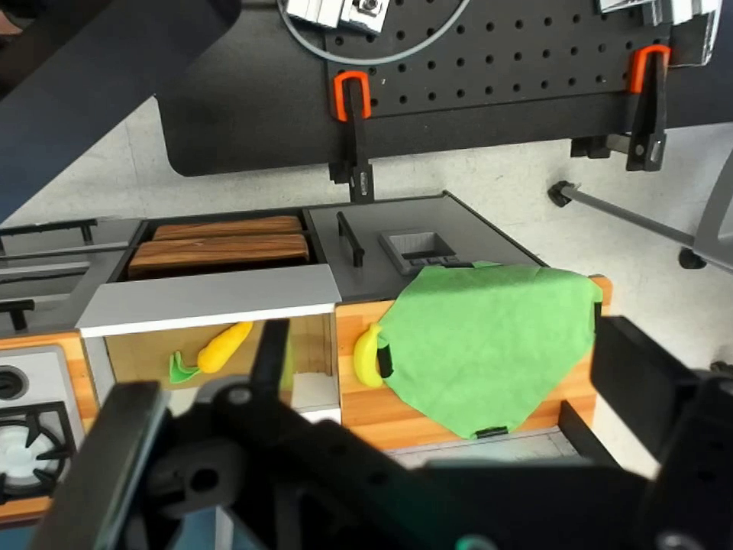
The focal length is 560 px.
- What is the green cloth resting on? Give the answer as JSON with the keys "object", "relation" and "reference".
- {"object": "green cloth", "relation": "on", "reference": "wooden countertop"}
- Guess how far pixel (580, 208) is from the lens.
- 1478 mm
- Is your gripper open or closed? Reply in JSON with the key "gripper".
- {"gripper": "open"}
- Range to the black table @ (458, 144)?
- 535 mm
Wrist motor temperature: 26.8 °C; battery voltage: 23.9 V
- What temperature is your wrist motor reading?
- My wrist motor is reading 26.8 °C.
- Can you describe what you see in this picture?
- I see a toy kitchen from above, with a stove burner, an open drawer holding a yellow toy vegetable, a green cloth on a wooden counter, and a dark table with a perforated plate clamped to it.
